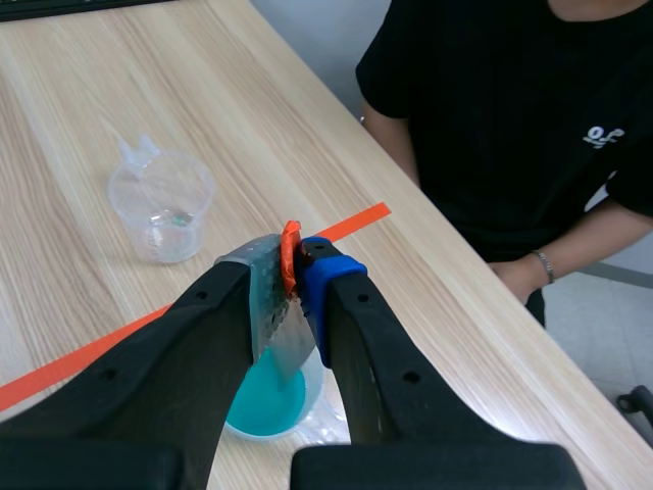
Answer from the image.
### Please identify which of pixel (385, 159) and the blue cup at (267, 403) is nearest the camera. Use a full sentence.
In the comparison between pixel (385, 159) and the blue cup at (267, 403), the closer to the camera is the blue cup at (267, 403).

### The blue cup at (267, 403) is how far from pixel (87, 345)? Use a full sentence.
The direct distance between pixel (87, 345) and the blue cup at (267, 403) works out to 179 mm.

### Depth of pixel (221, 43) from the viewer? Use a full sentence.
The range from the camera to pixel (221, 43) is 630 mm.

### How far from pixel (620, 345) is pixel (491, 27)? Use a full sentence.
In the real scene, pixel (491, 27) and pixel (620, 345) are separated by 1385 mm, point to point.

